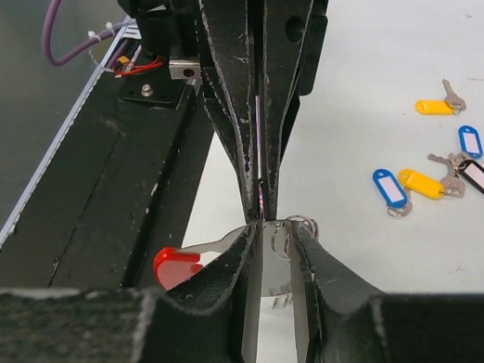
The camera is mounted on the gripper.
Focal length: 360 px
**If the fingertips moved straight toward the yellow-tagged key at (411, 180) and could travel 40 centimetres, would they reach it?**
Yep

**Which way do you shift the gripper sideways to widen the gap between it and the blue-tagged key at (390, 189)?**
left

**Quick one: is the gripper right or left of the small silver key at (454, 101) in the frame?**
left

**Are my jaws positioned on the left of the yellow tag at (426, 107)?**
Yep

**relative to the blue-tagged key at (390, 189), is the yellow tag down or up in the photo**
up

**Relative to the photo, should the small silver key at (454, 101) be pushed down or up so it arrives at the blue-tagged key at (390, 189)?**
down

